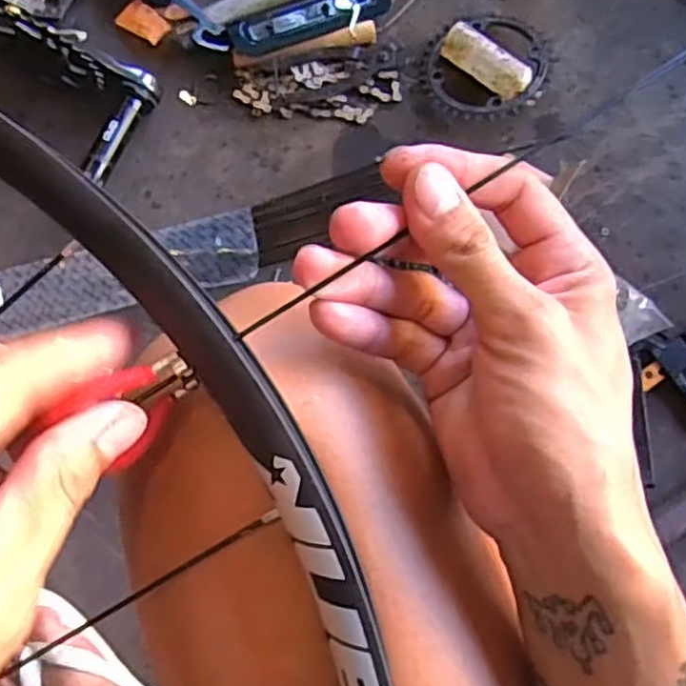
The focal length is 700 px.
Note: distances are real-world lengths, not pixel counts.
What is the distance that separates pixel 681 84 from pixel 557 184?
0.175m

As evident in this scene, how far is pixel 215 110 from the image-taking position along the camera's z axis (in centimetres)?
76.8

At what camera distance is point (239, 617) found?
0.792ft

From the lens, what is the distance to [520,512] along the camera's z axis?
0.241m

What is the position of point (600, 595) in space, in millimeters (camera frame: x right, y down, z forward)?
(85, 83, 230)

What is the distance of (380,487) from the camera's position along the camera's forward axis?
9.97 inches

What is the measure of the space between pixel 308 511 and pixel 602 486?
0.093 metres

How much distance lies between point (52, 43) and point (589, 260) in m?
0.639

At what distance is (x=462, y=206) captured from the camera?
237 millimetres

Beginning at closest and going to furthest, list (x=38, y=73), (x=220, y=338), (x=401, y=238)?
(x=220, y=338), (x=401, y=238), (x=38, y=73)

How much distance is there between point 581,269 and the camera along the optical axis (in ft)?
0.827

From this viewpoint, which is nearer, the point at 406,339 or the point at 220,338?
the point at 220,338

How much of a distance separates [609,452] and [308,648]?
0.120m

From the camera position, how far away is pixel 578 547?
0.744 feet

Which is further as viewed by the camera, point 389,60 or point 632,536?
point 389,60

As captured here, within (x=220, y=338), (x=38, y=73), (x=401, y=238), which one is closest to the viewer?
(x=220, y=338)

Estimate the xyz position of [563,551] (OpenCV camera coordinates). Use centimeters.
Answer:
(7.3, 6.9, 23.3)

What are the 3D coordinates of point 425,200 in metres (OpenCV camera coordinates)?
(0.028, -0.048, 0.235)

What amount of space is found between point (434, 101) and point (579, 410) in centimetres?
59.6

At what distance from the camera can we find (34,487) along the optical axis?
0.196 meters

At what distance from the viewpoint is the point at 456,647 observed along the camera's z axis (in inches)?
10.15

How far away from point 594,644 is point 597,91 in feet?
2.153

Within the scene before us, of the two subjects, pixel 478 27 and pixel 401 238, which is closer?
pixel 401 238
